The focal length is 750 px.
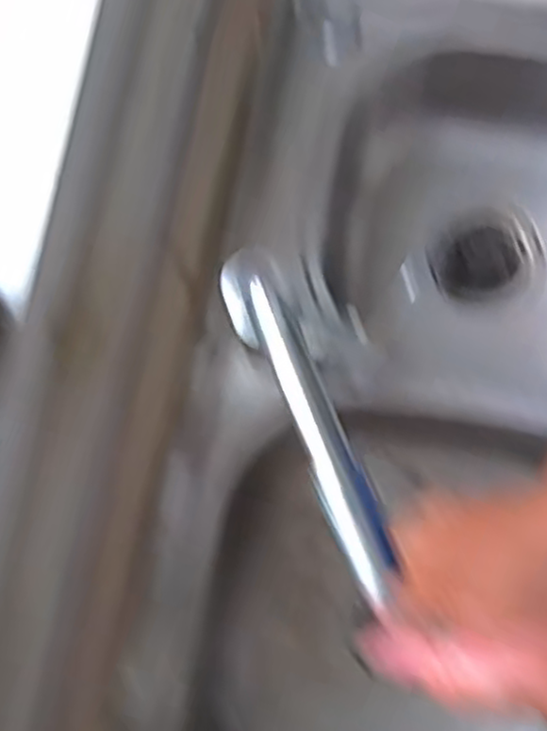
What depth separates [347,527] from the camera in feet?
1.243

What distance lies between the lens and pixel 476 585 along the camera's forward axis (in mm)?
421

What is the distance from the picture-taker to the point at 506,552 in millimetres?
418

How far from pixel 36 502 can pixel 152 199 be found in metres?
0.264

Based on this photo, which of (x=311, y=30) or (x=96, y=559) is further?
(x=311, y=30)

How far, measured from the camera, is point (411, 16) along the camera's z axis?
61.8 centimetres

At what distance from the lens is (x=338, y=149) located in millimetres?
667

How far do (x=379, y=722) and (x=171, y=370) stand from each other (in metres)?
0.369

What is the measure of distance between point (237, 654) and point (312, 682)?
7.4cm

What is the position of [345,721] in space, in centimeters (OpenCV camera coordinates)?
(6.7, 32.0, 67.4)

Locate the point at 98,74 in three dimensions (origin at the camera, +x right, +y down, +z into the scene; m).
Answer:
(-0.135, -0.232, 0.628)

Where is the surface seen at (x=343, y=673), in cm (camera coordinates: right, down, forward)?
(6.8, 28.6, 69.5)

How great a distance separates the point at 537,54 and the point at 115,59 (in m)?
0.346

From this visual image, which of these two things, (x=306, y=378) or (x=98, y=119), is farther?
(x=98, y=119)

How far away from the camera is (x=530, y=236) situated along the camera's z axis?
0.729 m

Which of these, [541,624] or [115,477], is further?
[115,477]

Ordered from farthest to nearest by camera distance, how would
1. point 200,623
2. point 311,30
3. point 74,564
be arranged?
point 200,623 > point 311,30 > point 74,564

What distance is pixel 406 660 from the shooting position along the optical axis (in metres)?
0.455

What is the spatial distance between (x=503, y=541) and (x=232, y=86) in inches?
17.21

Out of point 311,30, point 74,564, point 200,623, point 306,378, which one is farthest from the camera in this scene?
point 200,623

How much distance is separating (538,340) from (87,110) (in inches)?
17.03

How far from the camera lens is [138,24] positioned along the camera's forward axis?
0.621 metres

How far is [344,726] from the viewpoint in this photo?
0.671m
